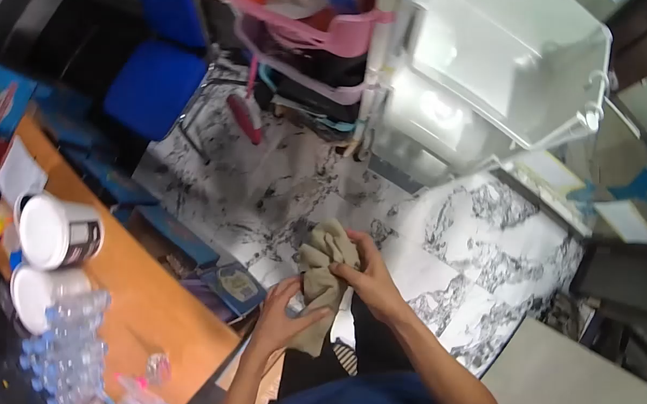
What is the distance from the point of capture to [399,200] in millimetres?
1581

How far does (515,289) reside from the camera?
1584 millimetres

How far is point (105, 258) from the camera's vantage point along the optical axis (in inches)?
32.46

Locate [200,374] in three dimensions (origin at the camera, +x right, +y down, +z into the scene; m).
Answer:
(-0.325, 0.479, 0.783)

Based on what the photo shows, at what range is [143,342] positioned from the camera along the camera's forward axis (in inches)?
32.26

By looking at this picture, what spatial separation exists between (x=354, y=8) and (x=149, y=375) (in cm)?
95.6

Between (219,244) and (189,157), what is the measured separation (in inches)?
19.37

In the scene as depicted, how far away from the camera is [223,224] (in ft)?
5.444

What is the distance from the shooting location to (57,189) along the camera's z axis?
2.832ft

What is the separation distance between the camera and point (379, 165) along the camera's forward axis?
1.535 m

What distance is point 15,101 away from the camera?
3.599ft

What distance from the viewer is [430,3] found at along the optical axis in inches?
22.00

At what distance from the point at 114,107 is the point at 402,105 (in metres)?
1.196

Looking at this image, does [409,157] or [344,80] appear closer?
[344,80]

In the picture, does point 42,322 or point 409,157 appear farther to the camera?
point 409,157

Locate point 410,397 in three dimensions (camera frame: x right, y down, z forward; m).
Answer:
(0.173, 0.361, 0.531)

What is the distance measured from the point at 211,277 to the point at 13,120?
134.3 cm

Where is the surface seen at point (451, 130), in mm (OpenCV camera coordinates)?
(362, -196, 868)

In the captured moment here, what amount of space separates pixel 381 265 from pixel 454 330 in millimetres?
1322

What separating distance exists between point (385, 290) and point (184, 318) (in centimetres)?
57.6
